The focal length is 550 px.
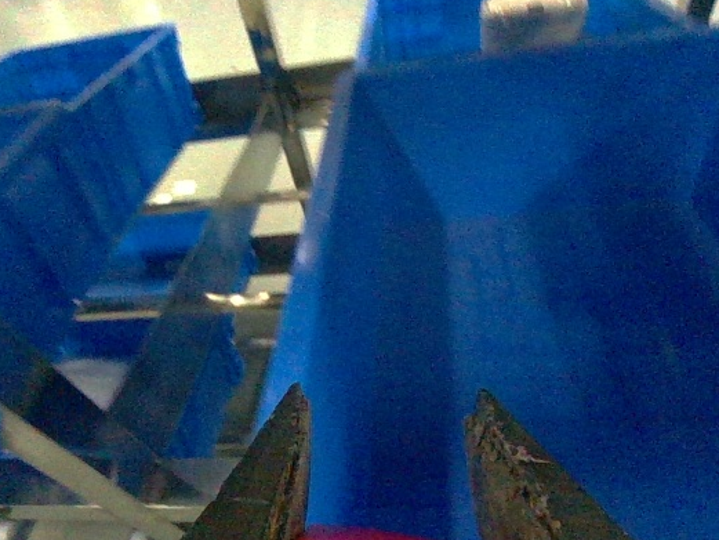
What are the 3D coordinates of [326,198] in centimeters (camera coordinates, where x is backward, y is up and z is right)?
(-35.3, 4.6, -2.1)

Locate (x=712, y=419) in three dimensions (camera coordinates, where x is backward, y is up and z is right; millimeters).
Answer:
(-388, -104, 246)

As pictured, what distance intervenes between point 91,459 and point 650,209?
540mm

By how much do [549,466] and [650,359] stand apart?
0.409 metres

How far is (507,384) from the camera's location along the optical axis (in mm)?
432

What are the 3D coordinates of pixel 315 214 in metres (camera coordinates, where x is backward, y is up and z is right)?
(-0.341, 0.034, -0.027)

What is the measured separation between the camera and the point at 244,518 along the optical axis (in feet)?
0.215

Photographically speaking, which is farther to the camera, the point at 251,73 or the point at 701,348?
the point at 251,73

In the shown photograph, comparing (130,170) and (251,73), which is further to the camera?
(251,73)

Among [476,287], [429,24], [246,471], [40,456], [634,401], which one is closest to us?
[246,471]

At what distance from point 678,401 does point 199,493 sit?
0.358 meters

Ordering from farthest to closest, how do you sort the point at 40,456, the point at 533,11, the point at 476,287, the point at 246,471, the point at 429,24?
the point at 429,24 > the point at 533,11 > the point at 476,287 > the point at 40,456 > the point at 246,471

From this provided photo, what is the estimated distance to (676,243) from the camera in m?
0.517

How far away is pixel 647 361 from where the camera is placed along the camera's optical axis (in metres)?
0.431

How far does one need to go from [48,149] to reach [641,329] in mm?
569

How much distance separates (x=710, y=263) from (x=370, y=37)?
0.443 metres

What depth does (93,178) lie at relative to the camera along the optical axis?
0.628 meters

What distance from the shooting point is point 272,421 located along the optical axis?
8.4cm

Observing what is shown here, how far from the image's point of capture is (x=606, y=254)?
1.707 feet

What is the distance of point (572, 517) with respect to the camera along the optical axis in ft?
0.225

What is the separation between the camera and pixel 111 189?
2.204 feet

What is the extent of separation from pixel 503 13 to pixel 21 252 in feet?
2.069

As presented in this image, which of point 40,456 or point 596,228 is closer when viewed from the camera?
point 40,456
